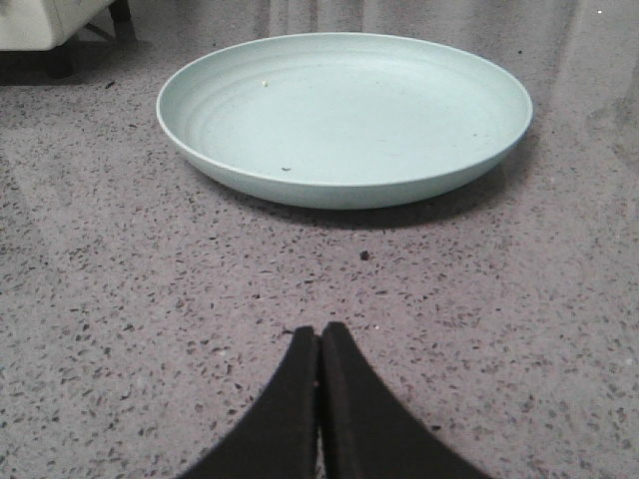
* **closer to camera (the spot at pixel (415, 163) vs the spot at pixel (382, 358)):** The spot at pixel (382, 358).
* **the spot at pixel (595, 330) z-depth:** 17.2 cm.
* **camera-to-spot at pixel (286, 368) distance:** 9.2 cm.
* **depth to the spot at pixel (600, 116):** 30.6 cm.
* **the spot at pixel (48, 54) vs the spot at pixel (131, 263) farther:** The spot at pixel (48, 54).
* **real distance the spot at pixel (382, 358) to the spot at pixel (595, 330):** 7.6 cm.
